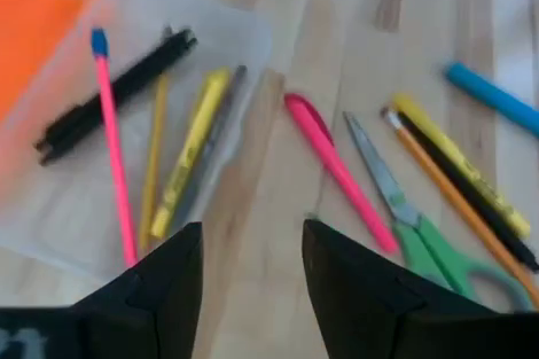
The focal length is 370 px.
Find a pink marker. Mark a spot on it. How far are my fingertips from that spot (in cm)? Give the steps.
Where the fingertips would meet: at (257, 240), depth: about 11.0 cm
Pink marker: at (340, 171), depth: about 26.6 cm
Ahead = object depth - fingertip depth = 26.6 - 11.0 = 15.6 cm
Right of the fingertips: about 7.4 cm
Down from the fingertips: about -2.2 cm
Total distance = sqrt(ahead^2 + right^2 + down^2) = sqrt(15.6^2 + 7.4^2 + (-2.2)^2) = 17.4 cm
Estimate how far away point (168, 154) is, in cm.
26.3
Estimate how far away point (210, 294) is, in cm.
23.2
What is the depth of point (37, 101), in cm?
24.2
